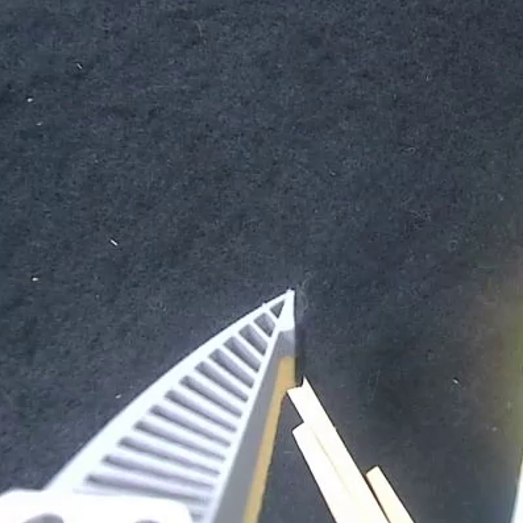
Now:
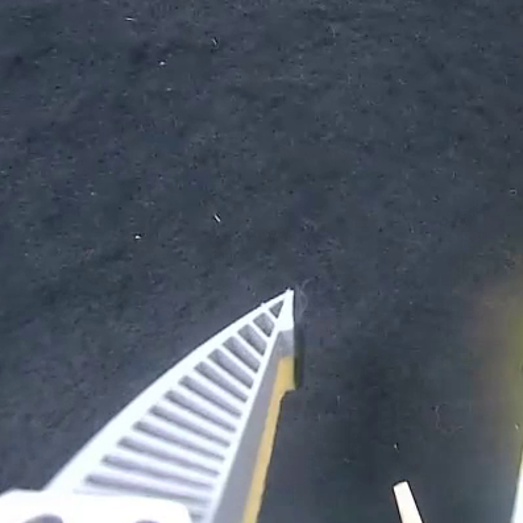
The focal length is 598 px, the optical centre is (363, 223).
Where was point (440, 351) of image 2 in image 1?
[366, 324]
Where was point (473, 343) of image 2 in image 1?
[398, 308]
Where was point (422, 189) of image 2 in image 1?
[320, 167]
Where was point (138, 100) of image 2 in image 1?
[12, 142]
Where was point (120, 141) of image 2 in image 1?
[0, 188]
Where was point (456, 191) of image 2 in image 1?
[355, 162]
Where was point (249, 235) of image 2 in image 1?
[150, 252]
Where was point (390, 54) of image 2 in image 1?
[263, 39]
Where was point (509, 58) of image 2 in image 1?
[386, 17]
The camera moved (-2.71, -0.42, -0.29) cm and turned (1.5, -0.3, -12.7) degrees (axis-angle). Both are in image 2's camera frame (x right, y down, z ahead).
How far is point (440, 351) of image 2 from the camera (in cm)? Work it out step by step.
Match in image 1: (366, 324)
Lens distortion: small
With the camera's turn undone = (366, 324) rotated by (-1.5, 0.3, 12.7) degrees = (345, 339)
Parallax in x = 345 - 440 = -95 px
Pixels from centre = 345 - 363 = -18 px
Depth = (focal length × move right - pixels from centre × move ahead) / parallax = (598 × (-2.71) - (-18) × (-0.29)) / (-95) = (-1620.58 - 5.22) / (-95) = -1625.8 / (-95) = 17.1 cm
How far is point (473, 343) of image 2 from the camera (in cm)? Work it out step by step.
Match in image 1: (398, 308)
Lens distortion: small
With the camera's turn undone = (398, 308) rotated by (-1.5, 0.3, 12.7) degrees = (380, 330)
Parallax in x = 380 - 473 = -93 px
Pixels from centre = 380 - 363 = 17 px
Depth = (focal length × move right - pixels from centre × move ahead) / parallax = (598 × (-2.71) - 17 × (-0.29)) / (-93) = (-1620.58 - (-4.93)) / (-93) = -1615.65 / (-93) = 17.4 cm
